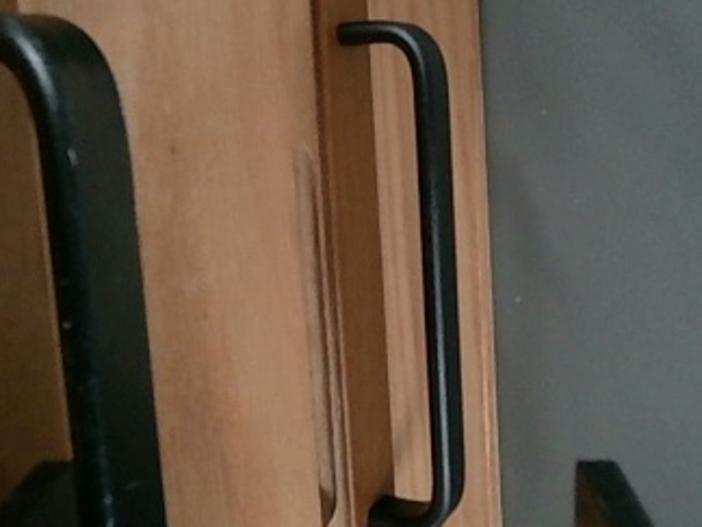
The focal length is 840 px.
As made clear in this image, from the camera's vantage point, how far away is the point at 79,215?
12.2 centimetres

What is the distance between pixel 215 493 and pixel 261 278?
2.15 inches

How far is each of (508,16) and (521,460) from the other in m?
0.210

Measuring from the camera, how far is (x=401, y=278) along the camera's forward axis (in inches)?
11.71

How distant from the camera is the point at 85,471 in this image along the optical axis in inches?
5.11

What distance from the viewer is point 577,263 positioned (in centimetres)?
37.4

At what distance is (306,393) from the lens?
0.813 feet

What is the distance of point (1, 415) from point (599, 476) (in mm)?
99

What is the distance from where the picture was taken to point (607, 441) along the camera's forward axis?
1.263 ft

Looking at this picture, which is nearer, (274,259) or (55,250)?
(55,250)

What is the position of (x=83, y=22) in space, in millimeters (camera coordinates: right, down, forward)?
(-53, -48, 162)

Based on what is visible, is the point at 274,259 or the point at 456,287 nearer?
the point at 274,259

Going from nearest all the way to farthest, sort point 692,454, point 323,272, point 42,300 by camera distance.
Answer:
point 42,300
point 323,272
point 692,454

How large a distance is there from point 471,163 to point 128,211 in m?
0.251

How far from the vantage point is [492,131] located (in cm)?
37.9

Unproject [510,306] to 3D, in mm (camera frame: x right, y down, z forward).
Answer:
(75, 20, 394)

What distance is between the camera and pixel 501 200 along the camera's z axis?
15.14 inches

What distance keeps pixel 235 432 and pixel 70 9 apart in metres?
0.110

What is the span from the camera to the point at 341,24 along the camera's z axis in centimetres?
25.6

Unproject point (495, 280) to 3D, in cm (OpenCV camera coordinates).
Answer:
(6.8, 0.8, 39.5)

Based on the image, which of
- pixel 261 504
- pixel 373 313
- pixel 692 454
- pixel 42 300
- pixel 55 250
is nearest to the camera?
pixel 55 250

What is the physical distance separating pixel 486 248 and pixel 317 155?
0.509 feet

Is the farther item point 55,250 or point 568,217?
point 568,217
